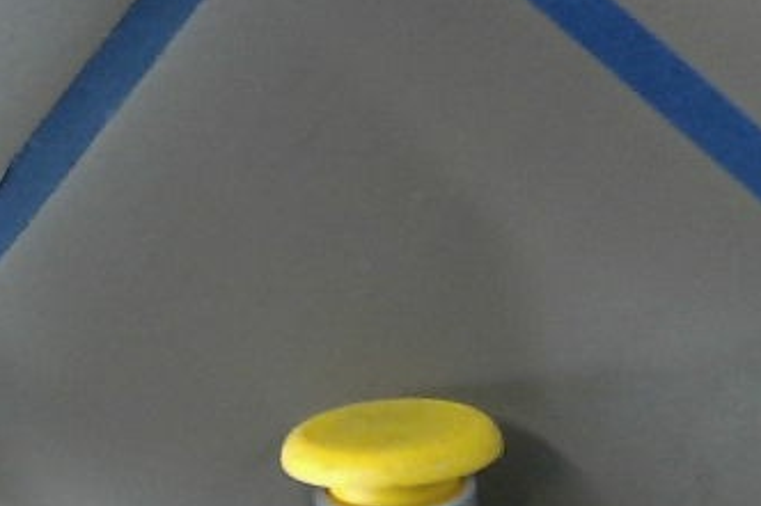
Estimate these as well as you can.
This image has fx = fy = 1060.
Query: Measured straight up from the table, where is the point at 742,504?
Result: 0.0 centimeters
